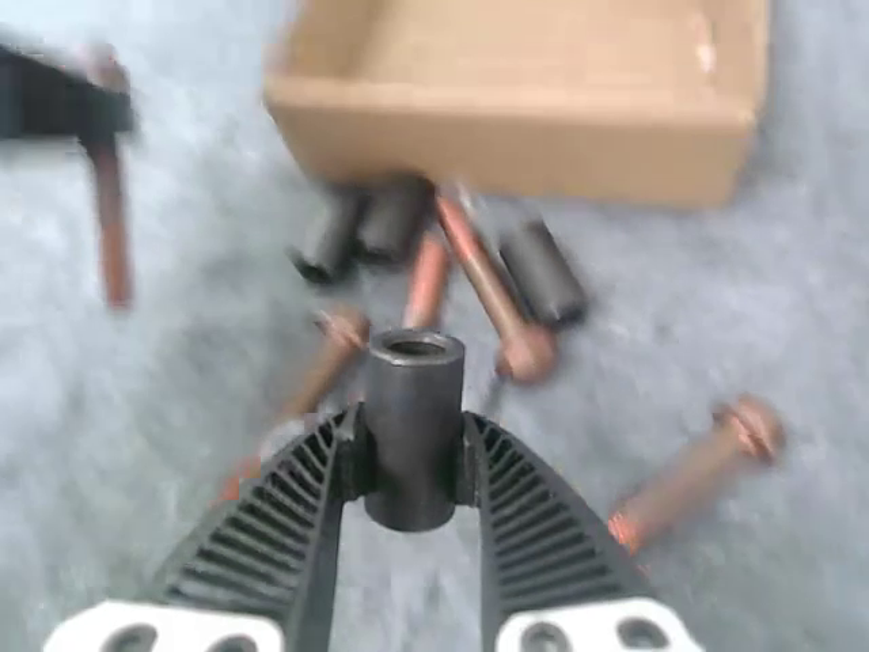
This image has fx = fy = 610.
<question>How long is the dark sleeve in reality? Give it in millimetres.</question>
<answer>39 millimeters</answer>
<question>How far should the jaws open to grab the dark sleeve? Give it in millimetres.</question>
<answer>18 millimeters</answer>
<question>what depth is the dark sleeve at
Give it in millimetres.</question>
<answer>114 millimeters</answer>
